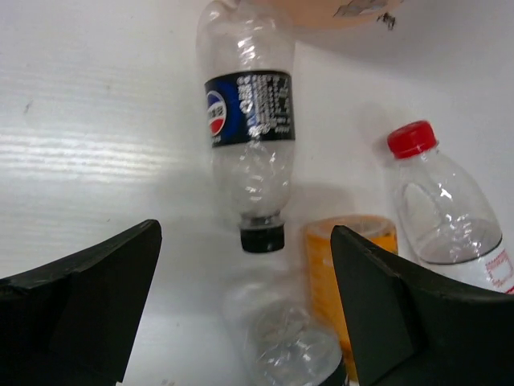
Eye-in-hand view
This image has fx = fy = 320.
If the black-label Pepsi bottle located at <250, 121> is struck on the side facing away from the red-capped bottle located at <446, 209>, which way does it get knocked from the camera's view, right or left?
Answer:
right
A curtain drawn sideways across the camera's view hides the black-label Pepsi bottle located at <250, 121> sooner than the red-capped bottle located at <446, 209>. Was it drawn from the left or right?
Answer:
left
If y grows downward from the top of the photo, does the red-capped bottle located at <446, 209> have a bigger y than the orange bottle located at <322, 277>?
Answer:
no
